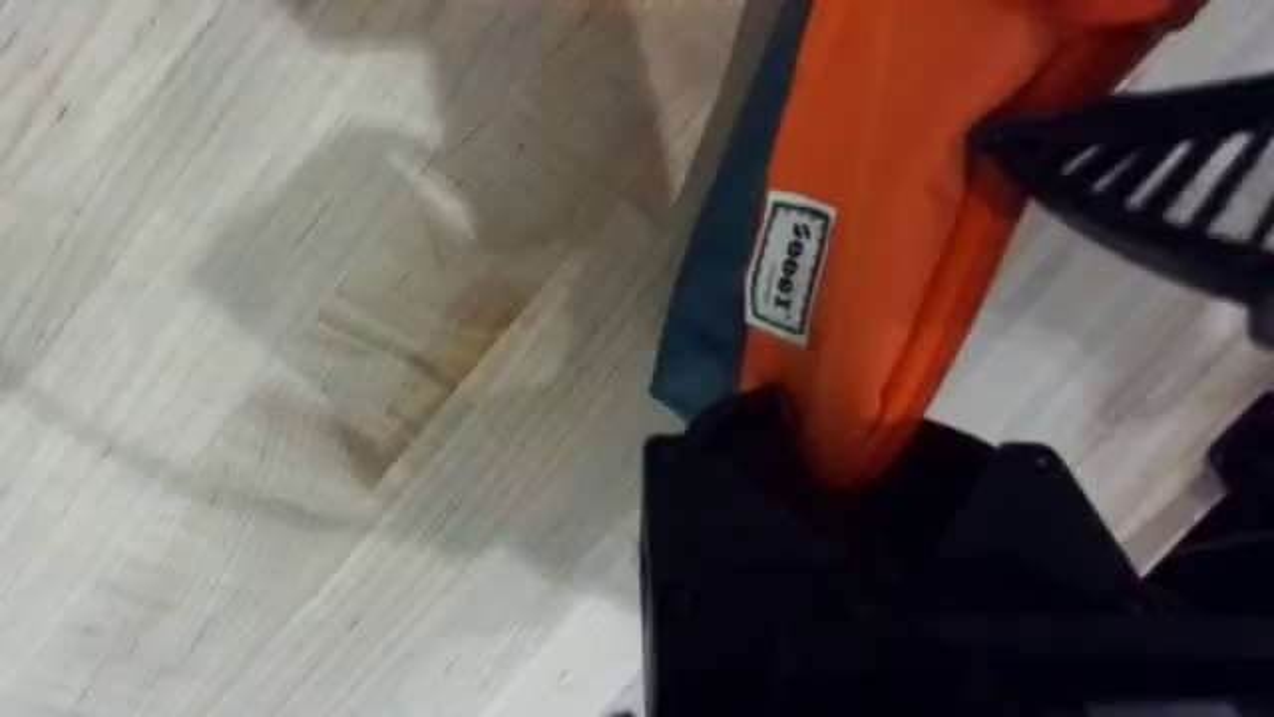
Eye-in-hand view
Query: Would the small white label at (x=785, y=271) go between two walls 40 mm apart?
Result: yes
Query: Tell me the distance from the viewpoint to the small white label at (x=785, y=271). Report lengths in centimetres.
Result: 17.8 cm
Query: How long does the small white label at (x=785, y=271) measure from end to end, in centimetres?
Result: 3.3 cm
